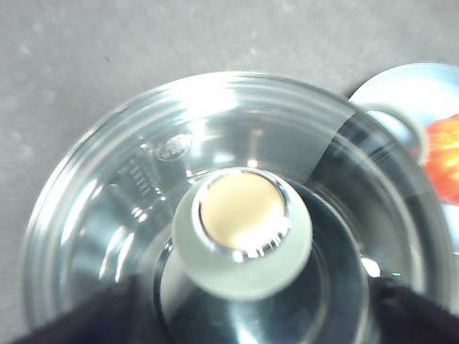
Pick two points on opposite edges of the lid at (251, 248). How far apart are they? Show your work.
Actual size ≈ 24.1 cm
Opposite edges: (25, 248), (450, 248)
Size in pixels = 450 - 25 = 425 px
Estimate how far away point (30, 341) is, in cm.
7.0
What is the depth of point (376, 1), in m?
0.51
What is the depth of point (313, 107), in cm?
28.3
